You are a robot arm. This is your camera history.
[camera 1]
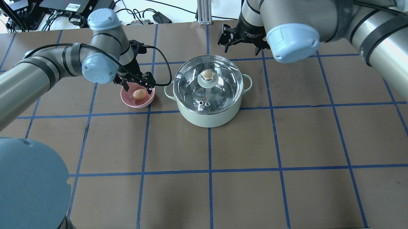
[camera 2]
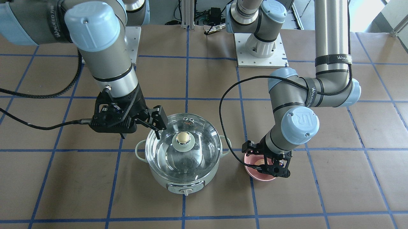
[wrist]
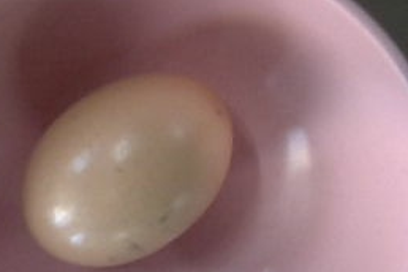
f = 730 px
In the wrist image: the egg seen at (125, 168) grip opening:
2.2 inches
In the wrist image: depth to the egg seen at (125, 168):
7.0 inches
